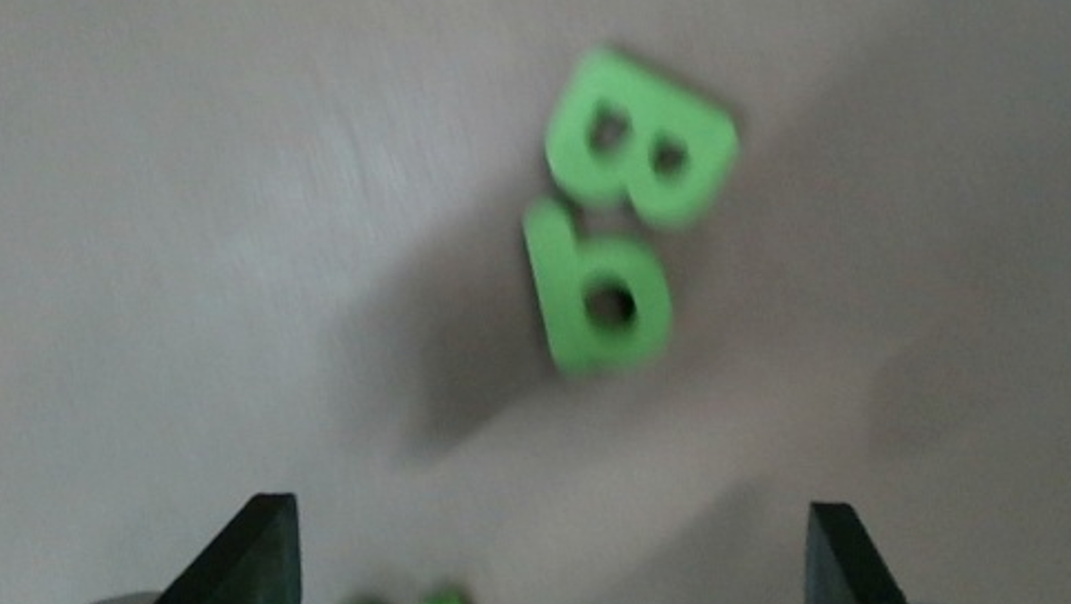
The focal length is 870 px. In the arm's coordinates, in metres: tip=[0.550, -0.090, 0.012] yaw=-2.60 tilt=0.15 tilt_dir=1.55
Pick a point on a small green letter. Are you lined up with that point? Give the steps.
Small green letter: at (573, 268)
Where the gripper would land: (567, 487)
Gap right in the image ≈ 0.004 m
Gap up in the image ≈ 0.051 m
Image right, in the arm's axes = (cos(yaw), sin(yaw)) = (cos(-2.60), sin(-2.60)) = (-0.857, -0.516)
Image up, in the arm's axes = (-sin(yaw), cos(yaw)) = (0.516, -0.857)
Move = gap right × image right + gap up × image up = 0.004 × (-0.857, -0.516) + 0.051 × (0.516, -0.857) = (0.023, -0.046) m
Target = tip + move = (0.550, -0.090) + (0.023, -0.046) = (0.573, -0.136) m
Distance to move = √(0.023² + (-0.046)²) = 0.051 m
Lined up (within 0.02 m)? 0.051 ≥ 0.02, so no
